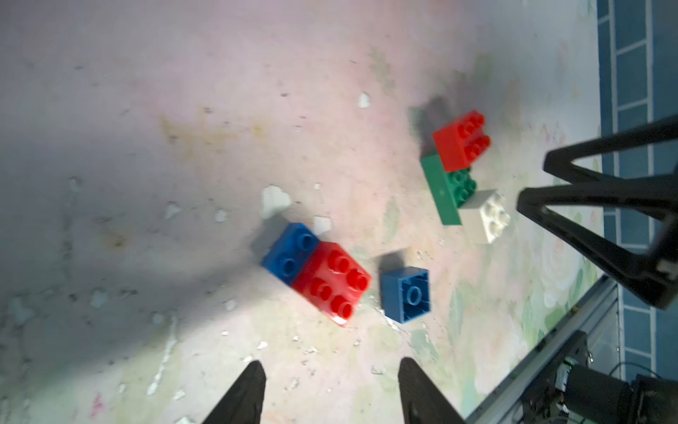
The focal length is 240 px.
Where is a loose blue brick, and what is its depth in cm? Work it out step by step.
Pixel: (405, 294)
Opposite edges: (381, 296), (429, 294)
Size in pixels = sqrt((429 - 381)^2 + (296 - 294)^2) = 48 px
True size ≈ 3.7 cm
Depth = focal length * true size / size in pixels = 240 * 3.7 / 48 = 18.5 cm
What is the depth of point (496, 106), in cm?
25.6
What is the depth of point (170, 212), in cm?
11.9
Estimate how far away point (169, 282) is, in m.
0.120
